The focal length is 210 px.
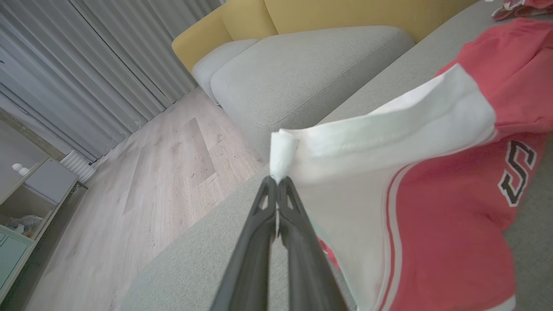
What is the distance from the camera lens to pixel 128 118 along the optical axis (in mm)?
3151

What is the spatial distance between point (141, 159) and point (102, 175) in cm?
80.6

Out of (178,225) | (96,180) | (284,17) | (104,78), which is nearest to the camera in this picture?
(178,225)

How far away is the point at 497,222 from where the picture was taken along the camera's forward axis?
6.32 inches

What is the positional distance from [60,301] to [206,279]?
4.930 feet

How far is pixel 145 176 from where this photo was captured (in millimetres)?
1725

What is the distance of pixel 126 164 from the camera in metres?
2.229

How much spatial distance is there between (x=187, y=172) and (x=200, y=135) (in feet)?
1.511

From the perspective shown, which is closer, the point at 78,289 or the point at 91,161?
the point at 78,289

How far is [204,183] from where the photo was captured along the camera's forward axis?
3.953ft

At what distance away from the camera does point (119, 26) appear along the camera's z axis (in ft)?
8.705

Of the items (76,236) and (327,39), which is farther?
(76,236)

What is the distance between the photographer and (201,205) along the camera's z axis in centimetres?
107.4

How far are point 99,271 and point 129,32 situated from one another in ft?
9.939

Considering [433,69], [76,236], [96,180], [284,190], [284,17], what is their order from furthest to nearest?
1. [96,180]
2. [76,236]
3. [284,17]
4. [433,69]
5. [284,190]

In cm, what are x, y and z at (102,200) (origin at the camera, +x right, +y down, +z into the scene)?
(-156.5, 31.9, 184.5)

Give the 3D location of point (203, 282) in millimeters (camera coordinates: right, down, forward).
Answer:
(-97, 156, 275)

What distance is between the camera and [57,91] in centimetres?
266.5

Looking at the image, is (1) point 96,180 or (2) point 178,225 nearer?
(2) point 178,225

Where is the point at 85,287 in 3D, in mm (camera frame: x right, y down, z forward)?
(-1016, 652, 1063)

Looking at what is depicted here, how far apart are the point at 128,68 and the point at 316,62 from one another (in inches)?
130.31

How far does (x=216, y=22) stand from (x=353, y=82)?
2376mm

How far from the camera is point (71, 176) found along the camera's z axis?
2202 millimetres
